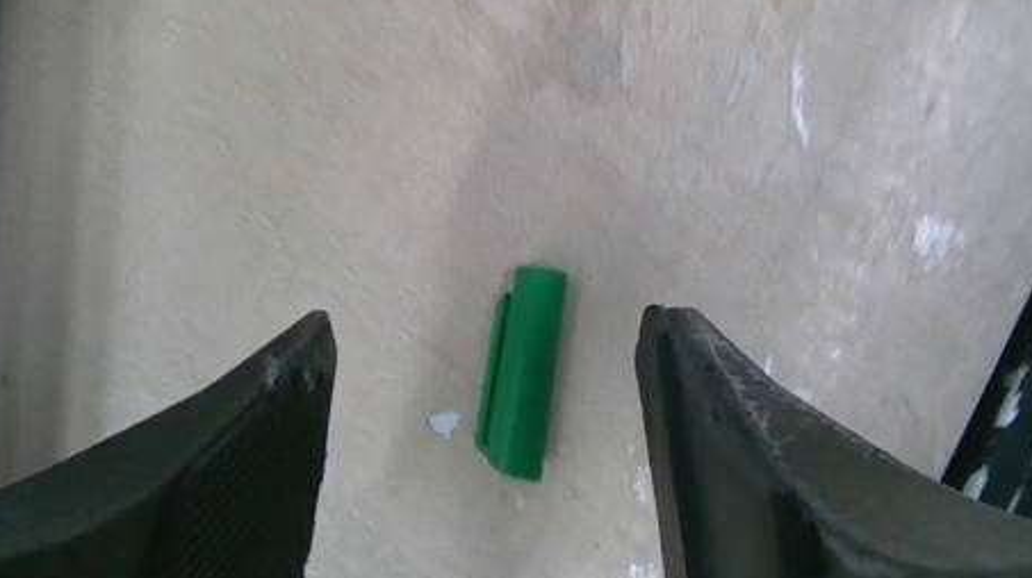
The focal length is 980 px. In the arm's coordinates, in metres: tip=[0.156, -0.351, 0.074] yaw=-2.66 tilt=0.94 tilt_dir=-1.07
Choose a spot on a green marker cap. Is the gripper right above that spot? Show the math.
Green marker cap: at (520, 367)
Where the gripper would land: (524, 318)
Gap right in the image ≈ -0.001 m
Gap up in the image ≈ -0.010 m
Image right, in the arm's axes = (cos(yaw), sin(yaw)) = (cos(-2.66), sin(-2.66)) = (-0.886, -0.463)
Image up, in the arm's axes = (-sin(yaw), cos(yaw)) = (0.463, -0.886)
Move = gap right × image right + gap up × image up = -0.001 × (-0.886, -0.463) + (-0.010) × (0.463, -0.886) = (-0.004, 0.009) m
New position = tip + move = (0.156, -0.351) + (-0.004, 0.009) = (0.152, -0.342) m
Distance to move = √((-0.004)² + 0.009²) = 0.010 m
Lined up (within 0.02 m)? 0.010 < 0.02, so yes
